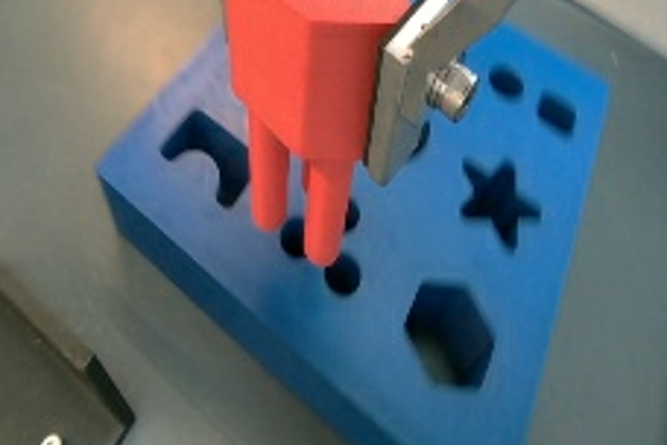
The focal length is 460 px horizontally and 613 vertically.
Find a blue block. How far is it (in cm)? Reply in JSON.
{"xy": [428, 341], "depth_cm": 25.9}
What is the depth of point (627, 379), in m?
0.258
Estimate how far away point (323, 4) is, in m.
0.108
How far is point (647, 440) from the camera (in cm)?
24.4
